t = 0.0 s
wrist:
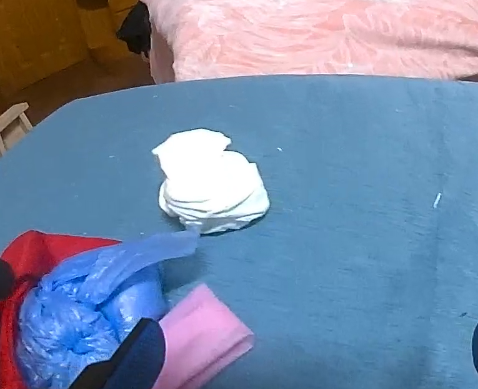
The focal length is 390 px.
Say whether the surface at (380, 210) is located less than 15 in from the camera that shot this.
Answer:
Yes.
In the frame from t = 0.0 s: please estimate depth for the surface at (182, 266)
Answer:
8.5 in.
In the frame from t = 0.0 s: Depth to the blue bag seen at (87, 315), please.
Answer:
6.3 in.
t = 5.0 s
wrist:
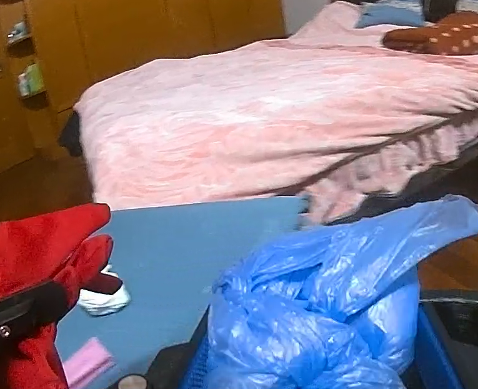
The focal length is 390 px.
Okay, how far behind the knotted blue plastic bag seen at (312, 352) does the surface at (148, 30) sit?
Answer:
114.7 in.
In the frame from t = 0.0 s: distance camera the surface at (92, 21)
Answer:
109.8 in.
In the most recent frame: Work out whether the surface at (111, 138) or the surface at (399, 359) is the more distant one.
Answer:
The surface at (111, 138).
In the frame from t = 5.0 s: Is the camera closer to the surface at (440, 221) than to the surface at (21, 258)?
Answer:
Yes.
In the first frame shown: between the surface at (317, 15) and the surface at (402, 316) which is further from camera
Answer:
The surface at (317, 15).
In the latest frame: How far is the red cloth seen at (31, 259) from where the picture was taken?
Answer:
6.2 in.
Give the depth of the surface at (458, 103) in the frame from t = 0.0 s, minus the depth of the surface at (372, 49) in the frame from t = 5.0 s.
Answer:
-48.3 in.
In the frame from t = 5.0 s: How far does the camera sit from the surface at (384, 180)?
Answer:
37.3 in.
